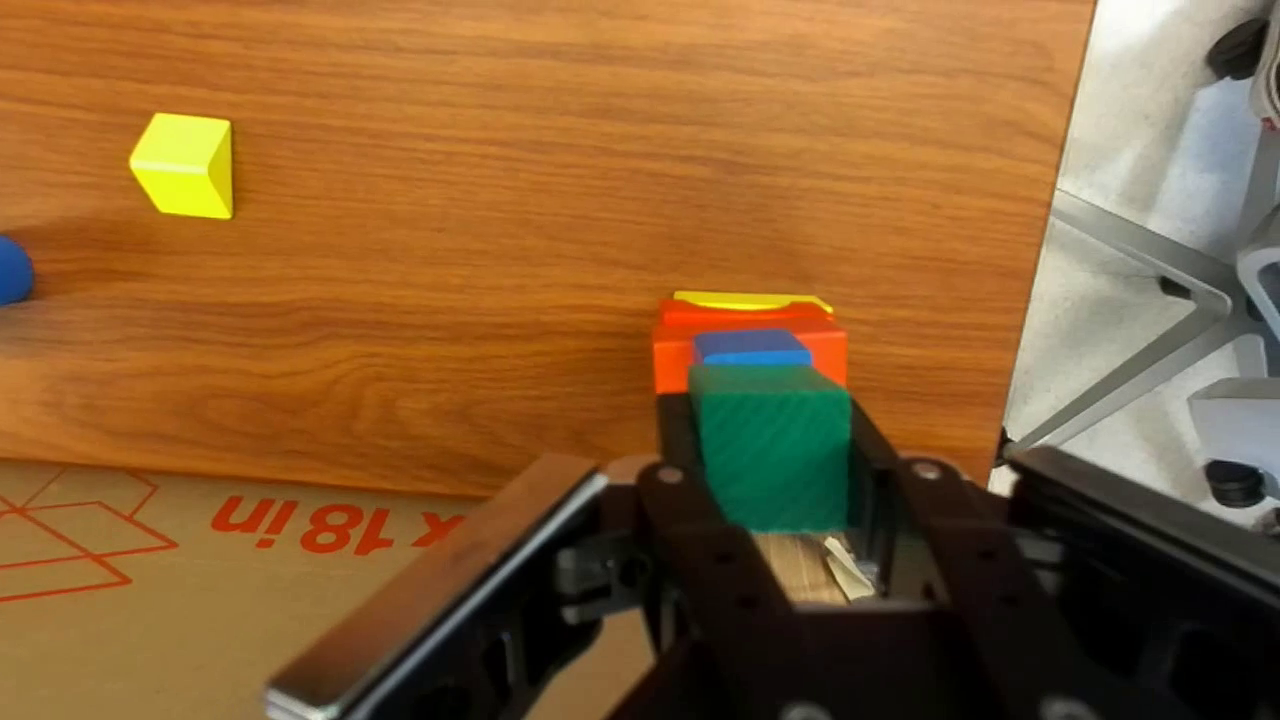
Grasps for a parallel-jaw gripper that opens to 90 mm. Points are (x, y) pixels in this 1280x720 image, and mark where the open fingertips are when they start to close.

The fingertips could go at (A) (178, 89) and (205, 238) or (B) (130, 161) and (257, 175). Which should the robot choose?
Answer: B

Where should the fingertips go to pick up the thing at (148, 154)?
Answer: [[123, 127], [260, 202]]

